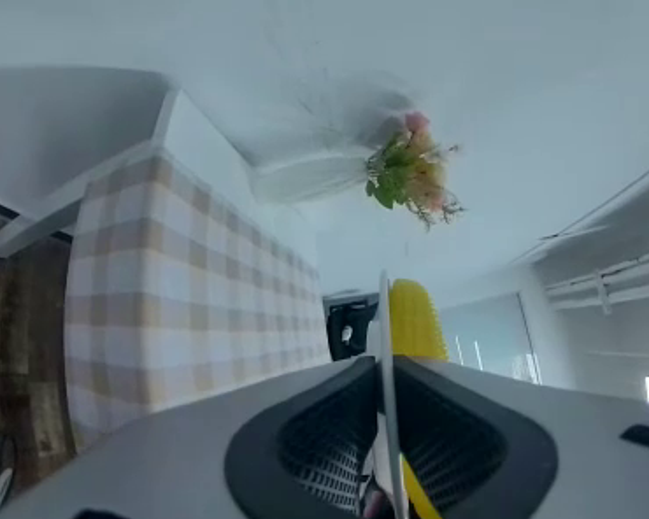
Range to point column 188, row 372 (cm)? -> ~25 cm
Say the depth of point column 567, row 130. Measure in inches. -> ~16 in
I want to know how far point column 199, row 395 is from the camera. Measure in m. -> ~0.25 m
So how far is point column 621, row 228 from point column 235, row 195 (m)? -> ~2.45 m
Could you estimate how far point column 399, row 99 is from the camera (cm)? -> ~35 cm
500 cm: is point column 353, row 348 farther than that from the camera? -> No
